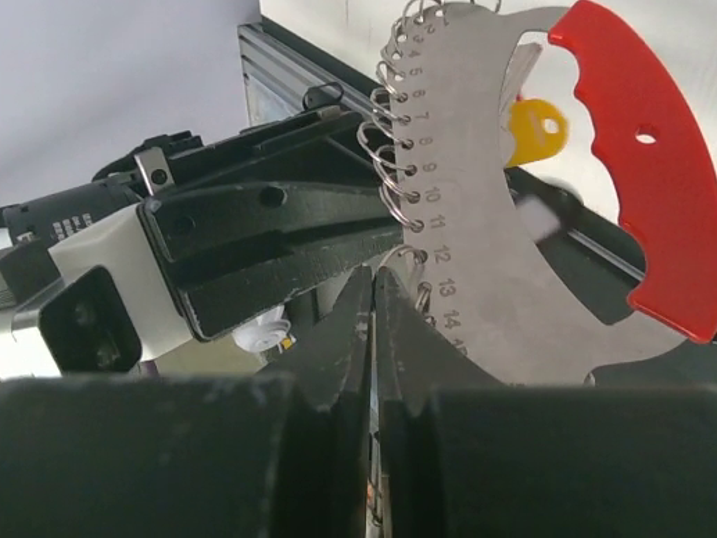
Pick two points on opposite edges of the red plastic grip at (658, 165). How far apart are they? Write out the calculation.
Actual span ≈ 2.9 cm
Edge pixels: (613, 180), (707, 151)
Apparent span = √((707 - 613)² + (180 - 151)²) = 98 px
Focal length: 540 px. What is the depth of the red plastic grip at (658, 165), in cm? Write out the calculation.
Distance = focal length × actual span / apparent span = 540 × 2.9 / 98 = 16.0 cm
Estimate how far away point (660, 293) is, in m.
0.160
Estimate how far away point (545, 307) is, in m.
0.158
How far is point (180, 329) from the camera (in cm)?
21.2
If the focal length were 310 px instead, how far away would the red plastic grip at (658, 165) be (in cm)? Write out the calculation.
Distance = focal length × actual span / apparent span = 310 × 2.9 / 98 = 9.2 cm
